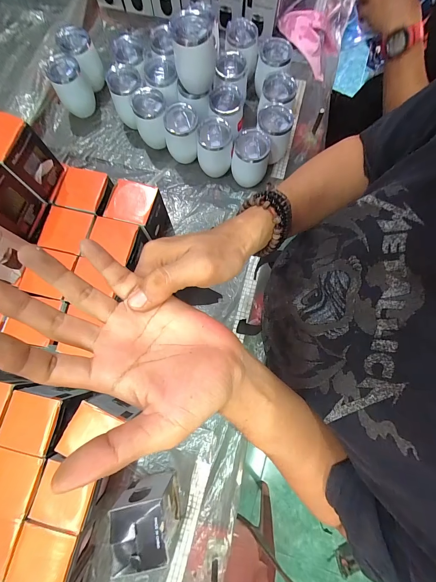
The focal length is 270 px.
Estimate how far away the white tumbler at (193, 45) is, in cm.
57.5
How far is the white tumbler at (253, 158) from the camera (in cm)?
65.1
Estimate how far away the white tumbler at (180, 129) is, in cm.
66.4
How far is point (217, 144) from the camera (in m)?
0.619
